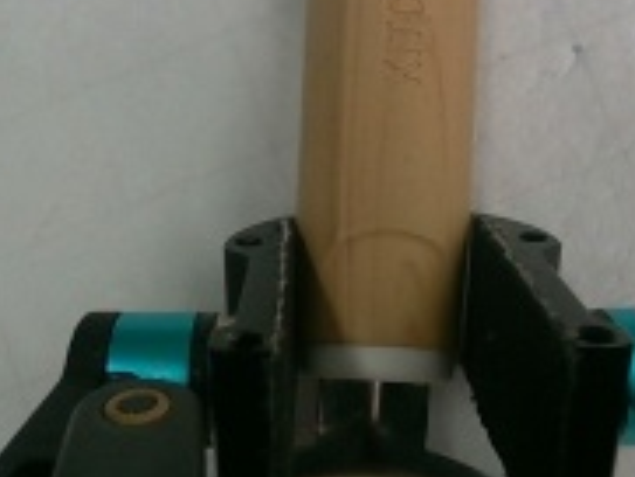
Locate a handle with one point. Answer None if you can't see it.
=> (387, 57)
